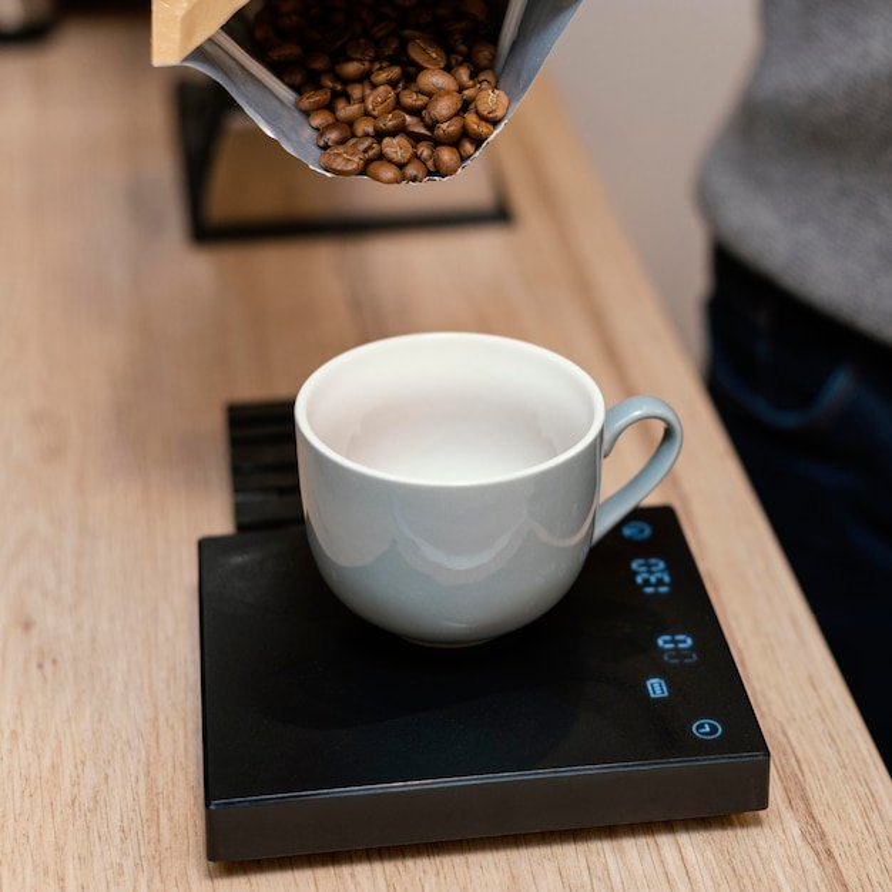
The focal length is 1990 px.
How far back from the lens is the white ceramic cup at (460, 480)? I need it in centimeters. 54
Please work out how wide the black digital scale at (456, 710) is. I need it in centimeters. 15
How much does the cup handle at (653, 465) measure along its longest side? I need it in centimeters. 5
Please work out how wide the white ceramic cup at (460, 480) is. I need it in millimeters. 87
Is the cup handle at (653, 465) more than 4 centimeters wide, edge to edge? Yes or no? No.
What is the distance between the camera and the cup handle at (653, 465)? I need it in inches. 23
